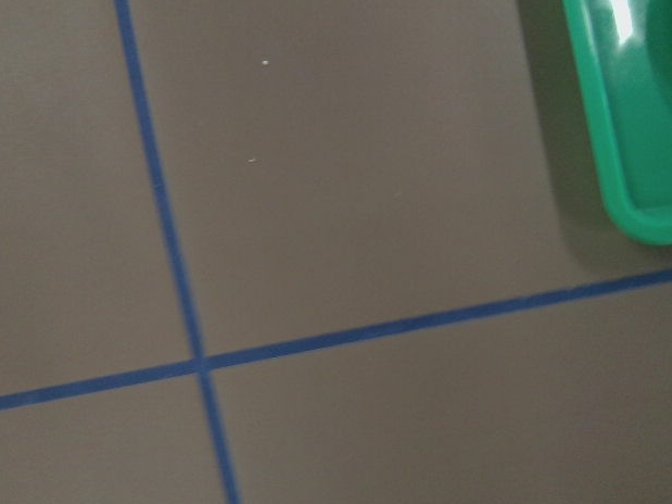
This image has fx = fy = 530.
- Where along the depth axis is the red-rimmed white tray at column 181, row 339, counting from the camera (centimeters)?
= no red-rimmed white tray in this image
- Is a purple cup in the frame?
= nope
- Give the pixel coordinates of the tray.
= column 633, row 124
